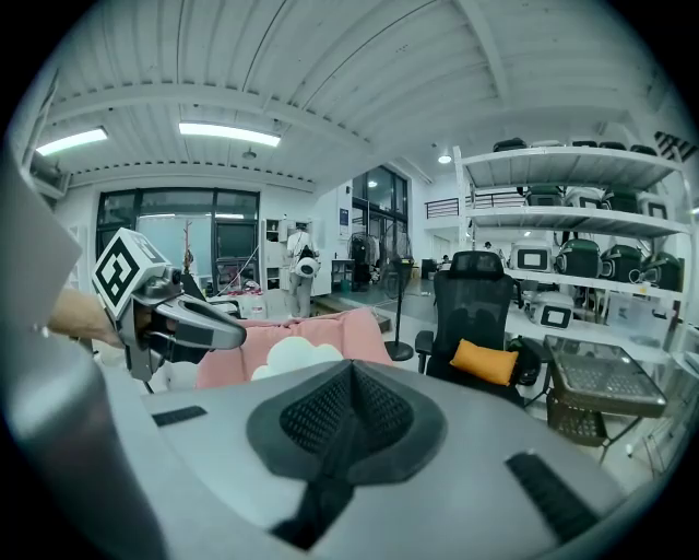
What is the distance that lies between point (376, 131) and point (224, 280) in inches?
150.78

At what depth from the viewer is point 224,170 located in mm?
2397

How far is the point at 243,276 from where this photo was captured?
10.396ft

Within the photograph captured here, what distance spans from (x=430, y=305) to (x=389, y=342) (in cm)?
124.7

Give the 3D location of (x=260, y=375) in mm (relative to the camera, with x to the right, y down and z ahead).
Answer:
(-296, 309, 443)

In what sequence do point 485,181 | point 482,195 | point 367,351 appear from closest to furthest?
point 367,351, point 485,181, point 482,195

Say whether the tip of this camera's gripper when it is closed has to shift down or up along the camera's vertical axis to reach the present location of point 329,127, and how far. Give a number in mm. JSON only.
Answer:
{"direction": "up", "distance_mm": 2046}

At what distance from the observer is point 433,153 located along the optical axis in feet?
16.08

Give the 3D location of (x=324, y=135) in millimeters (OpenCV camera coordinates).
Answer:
(-372, -1891, 1752)

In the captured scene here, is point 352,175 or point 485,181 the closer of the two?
point 485,181

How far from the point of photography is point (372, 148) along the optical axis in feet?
7.29

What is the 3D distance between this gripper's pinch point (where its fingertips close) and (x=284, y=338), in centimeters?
51.1

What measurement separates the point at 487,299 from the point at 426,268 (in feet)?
19.26

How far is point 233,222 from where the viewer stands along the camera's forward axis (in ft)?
9.66

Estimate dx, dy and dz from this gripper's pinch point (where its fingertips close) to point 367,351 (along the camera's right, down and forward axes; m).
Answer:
(0.058, 0.206, 0.454)

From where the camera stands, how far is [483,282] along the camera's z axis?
0.90 metres

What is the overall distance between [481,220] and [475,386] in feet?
4.15

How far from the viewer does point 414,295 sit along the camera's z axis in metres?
3.55

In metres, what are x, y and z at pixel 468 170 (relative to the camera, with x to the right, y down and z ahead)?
(0.968, -0.919, 1.078)

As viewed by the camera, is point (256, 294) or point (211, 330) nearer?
point (211, 330)

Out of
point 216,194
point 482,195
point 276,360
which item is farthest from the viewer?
point 482,195

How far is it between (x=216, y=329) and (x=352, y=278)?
14.210 ft

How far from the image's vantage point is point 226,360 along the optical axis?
1.441 feet

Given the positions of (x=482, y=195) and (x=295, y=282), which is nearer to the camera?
(x=295, y=282)

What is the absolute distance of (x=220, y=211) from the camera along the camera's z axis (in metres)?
2.75

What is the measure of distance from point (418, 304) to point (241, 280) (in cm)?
360.3

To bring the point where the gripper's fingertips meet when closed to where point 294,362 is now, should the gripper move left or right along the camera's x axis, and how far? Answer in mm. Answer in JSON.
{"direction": "left", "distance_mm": 184}
